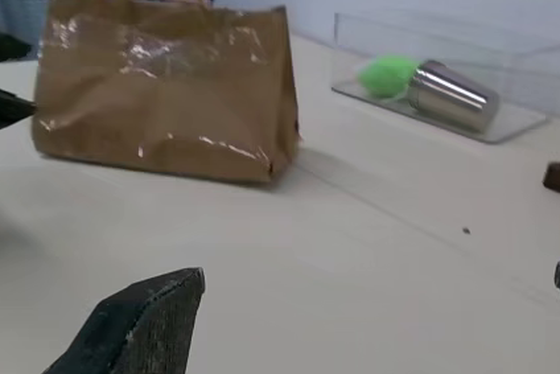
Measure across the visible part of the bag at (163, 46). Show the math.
Real size: about 19.6 cm
Edge pixels: (45, 30), (290, 65)
Size in the image = sqrt((290 - 45)^2 + (65 - 30)^2) = 247 px
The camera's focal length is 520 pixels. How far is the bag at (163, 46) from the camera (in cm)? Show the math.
Depth = focal length * real size / size in the image = 520 * 19.6 / 247 = 41.3 cm
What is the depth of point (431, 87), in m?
0.562
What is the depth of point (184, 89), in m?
0.404
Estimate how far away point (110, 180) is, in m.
0.397
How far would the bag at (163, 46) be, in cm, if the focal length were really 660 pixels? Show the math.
Depth = focal length * real size / size in the image = 660 * 19.6 / 247 = 52.4 cm
